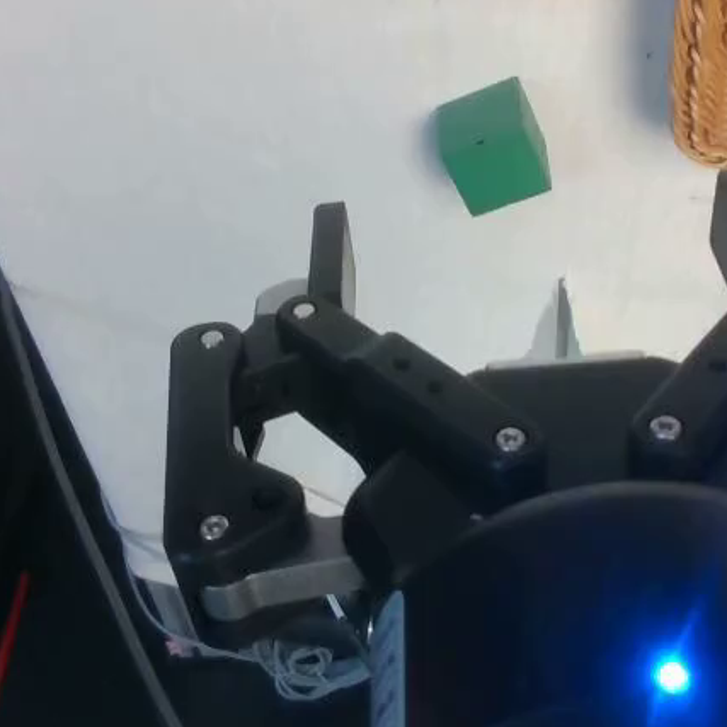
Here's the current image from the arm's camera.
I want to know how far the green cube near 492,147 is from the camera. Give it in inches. 22.4 in
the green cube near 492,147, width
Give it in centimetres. 6.1 cm
